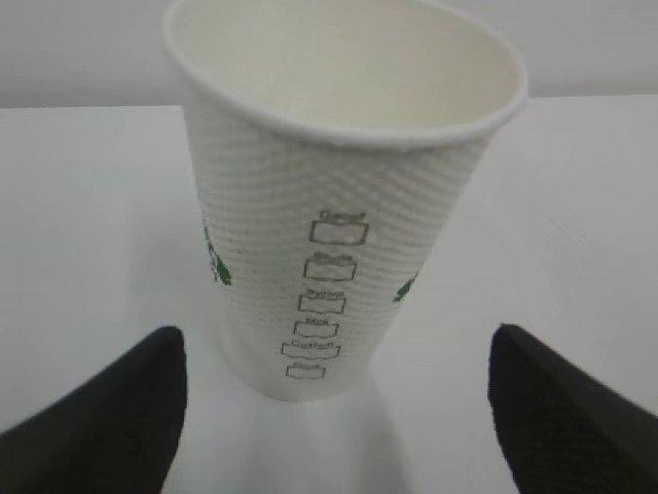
How far does the camera sit from the point at 481,411? Answer in millimeters. From the lens, the point at 481,411 is about 182 mm away.
I want to know how far the point at 589,31 is from the camera. Answer in millimeters. Judging by eye, the point at 589,31 is 384 mm from the camera.
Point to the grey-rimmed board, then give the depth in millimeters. No grey-rimmed board in view, so I can't say.
What is the distance between the camera and the paper cup at 339,206? Answer in millimeters. The paper cup at 339,206 appears at a camera distance of 103 mm.
